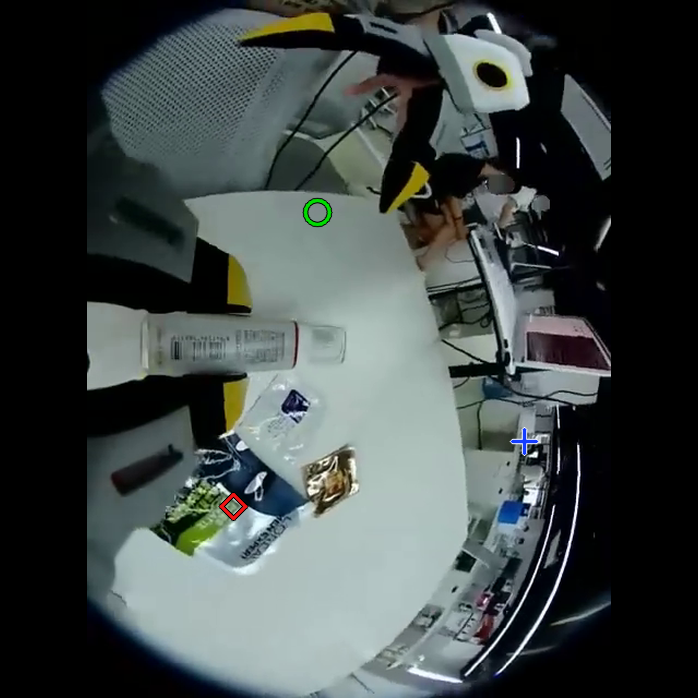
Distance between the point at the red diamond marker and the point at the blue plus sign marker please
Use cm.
Around 394.7 cm
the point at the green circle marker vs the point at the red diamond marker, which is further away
The point at the green circle marker
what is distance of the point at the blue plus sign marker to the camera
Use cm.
Around 256.5 cm
